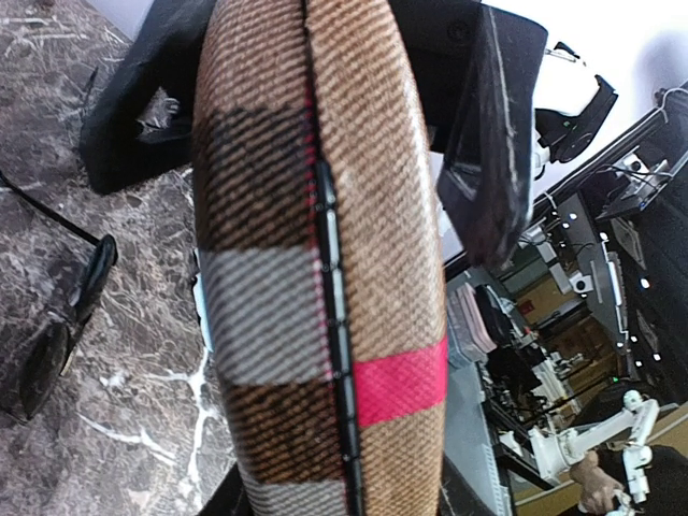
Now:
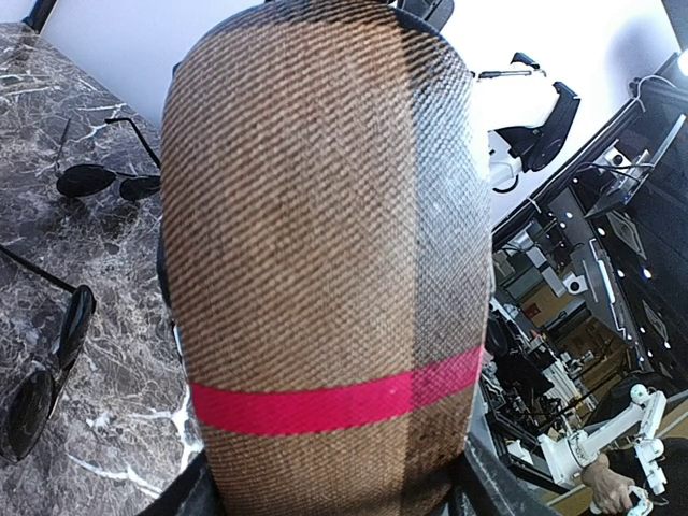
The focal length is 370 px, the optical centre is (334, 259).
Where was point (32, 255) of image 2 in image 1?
[51, 201]
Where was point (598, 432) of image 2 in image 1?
[588, 432]
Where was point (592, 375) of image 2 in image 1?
[579, 378]
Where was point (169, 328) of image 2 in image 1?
[188, 287]
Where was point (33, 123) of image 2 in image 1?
[58, 68]
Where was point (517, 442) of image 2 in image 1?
[510, 433]
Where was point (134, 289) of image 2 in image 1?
[155, 245]
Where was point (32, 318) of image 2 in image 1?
[48, 268]
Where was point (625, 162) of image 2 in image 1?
[643, 169]
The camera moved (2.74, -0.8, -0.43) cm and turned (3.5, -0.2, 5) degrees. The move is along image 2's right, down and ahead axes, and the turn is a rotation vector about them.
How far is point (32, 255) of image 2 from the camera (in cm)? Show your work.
Same point in image 1: (51, 201)
Lens distortion: too large to triangulate
Depth by eye ≈ 24.0 cm
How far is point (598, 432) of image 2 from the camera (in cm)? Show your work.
Same point in image 1: (588, 432)
Lens distortion: too large to triangulate
Depth by eye ≈ 71.8 cm
